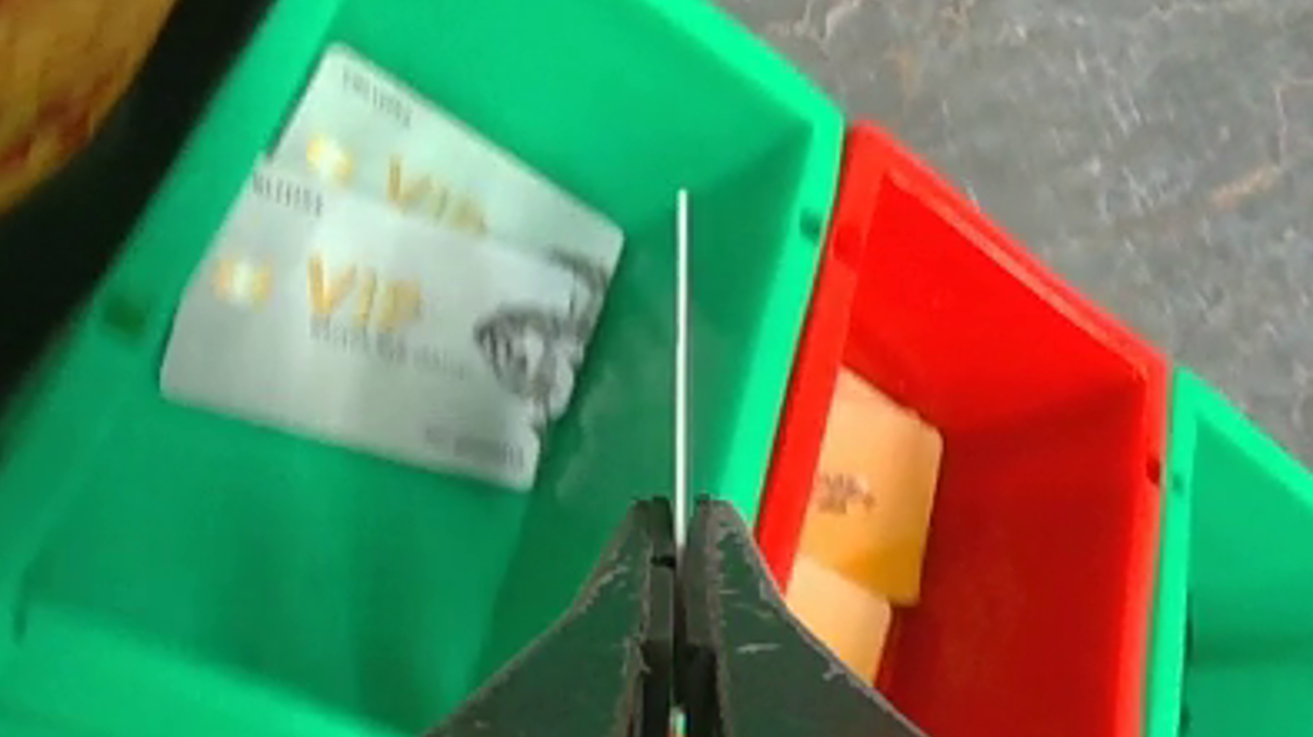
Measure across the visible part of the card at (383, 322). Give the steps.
True size ≈ 5.3 cm
Edge pixels: (347, 441), (415, 218)
Apparent size = √((415 − 347)² + (441 − 218)²) = 233 px
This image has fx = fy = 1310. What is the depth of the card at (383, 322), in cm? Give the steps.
Distance = focal length × true size / apparent size = 1310 × 5.3 / 233 = 29.8 cm
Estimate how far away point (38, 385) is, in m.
0.201
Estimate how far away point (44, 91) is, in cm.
16.3
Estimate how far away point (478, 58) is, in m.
0.296
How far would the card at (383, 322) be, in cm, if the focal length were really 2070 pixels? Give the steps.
Distance = focal length × true size / apparent size = 2070 × 5.3 / 233 = 47.1 cm
